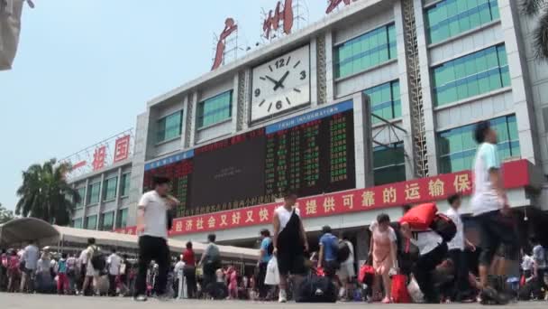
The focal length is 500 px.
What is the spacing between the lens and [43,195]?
1527 inches

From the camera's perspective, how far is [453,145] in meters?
18.2

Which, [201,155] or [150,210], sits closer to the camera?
[150,210]

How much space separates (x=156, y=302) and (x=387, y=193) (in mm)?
11574

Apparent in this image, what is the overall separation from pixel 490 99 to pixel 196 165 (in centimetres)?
1218

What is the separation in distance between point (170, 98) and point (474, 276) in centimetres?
2486

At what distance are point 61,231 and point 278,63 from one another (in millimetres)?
13339

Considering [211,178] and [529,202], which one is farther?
[211,178]

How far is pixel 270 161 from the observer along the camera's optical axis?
1888 centimetres

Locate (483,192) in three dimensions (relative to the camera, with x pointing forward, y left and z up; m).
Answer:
(4.55, -1.92, -0.35)

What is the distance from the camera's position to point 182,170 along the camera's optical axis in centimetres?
2275

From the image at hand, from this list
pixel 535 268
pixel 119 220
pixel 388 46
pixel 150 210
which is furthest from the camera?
pixel 119 220

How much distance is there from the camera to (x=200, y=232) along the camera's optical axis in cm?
2167

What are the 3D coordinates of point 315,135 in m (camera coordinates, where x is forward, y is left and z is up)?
(17.67, -1.45, 0.66)

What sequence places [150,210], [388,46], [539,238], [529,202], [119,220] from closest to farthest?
[150,210], [529,202], [539,238], [388,46], [119,220]

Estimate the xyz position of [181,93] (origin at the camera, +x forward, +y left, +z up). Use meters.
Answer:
(29.36, 5.45, 3.59)

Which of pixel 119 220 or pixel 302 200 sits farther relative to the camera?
pixel 119 220

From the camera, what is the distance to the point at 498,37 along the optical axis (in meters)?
17.7

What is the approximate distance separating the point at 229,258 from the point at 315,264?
889 centimetres

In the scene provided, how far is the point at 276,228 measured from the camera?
20.5 feet

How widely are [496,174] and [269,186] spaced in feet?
47.0

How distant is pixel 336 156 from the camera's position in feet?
55.2

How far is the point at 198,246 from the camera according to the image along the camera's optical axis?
1788cm
